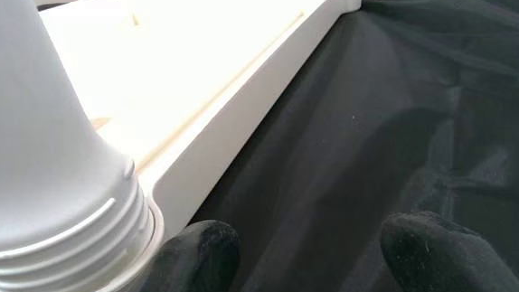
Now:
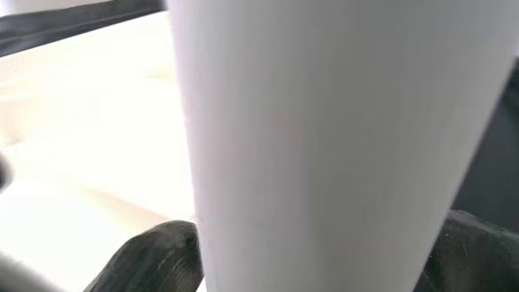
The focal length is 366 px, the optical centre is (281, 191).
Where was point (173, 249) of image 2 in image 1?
on the gripper
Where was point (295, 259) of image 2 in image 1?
out of view
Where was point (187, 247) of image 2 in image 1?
on the gripper
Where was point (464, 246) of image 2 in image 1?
on the gripper
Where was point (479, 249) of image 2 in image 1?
on the gripper
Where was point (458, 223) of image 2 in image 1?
on the gripper
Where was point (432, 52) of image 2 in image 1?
out of view
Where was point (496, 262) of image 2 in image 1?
on the gripper
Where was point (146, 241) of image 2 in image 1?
on the gripper
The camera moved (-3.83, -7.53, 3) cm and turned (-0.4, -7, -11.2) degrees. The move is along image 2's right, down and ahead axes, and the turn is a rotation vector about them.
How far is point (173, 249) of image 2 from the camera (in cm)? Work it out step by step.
Match in image 1: it moves with the camera, so can't triangulate
Depth by eye ≈ 7.3 cm
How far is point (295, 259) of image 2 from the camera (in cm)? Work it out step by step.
Match in image 1: out of view, so can't triangulate
Depth by eye ≈ 5.5 cm
